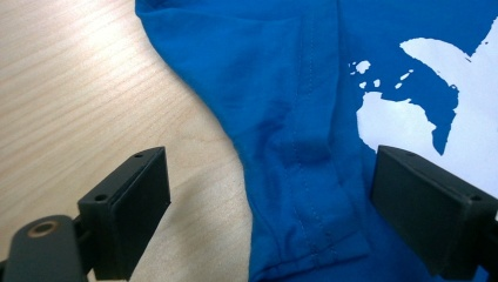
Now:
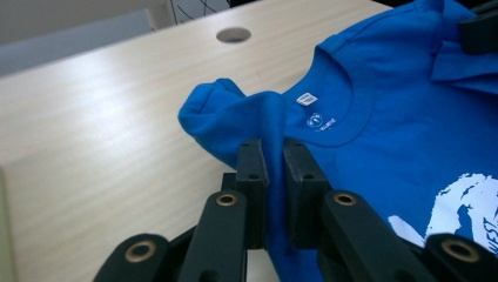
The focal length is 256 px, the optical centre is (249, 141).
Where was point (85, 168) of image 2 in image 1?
[33, 31]
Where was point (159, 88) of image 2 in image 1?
out of view
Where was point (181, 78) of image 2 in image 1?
out of view
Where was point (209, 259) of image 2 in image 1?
on the gripper
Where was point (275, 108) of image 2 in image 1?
moved
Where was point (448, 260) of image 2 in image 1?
on the gripper
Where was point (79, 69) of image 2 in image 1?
out of view
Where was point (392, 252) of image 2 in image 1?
on the gripper
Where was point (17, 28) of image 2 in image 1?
out of view
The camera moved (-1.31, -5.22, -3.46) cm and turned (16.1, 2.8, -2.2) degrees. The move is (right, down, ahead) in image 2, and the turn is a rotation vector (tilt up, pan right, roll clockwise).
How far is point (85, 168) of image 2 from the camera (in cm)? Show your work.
In image 1: (33, 31)
Lens distortion: small
Without the rotation = (33, 31) rotated by (-16.1, -2.8, 2.2) degrees = (32, 98)
Shift in y = 98 − 168 = -70 px
Pixels from centre = 98 − 141 = -43 px
Depth = (focal length × move down − pixels from centre × move ahead) ÷ shift = (256 × (-5.22) − (-43) × (-3.46)) ÷ (-70) = (-1336.32 − 148.78) ÷ (-70) = -1485.1 ÷ (-70) = 21.2 cm
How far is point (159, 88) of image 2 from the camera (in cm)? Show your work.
In image 1: out of view, so can't triangulate
Estimated depth ≈ 27.8 cm
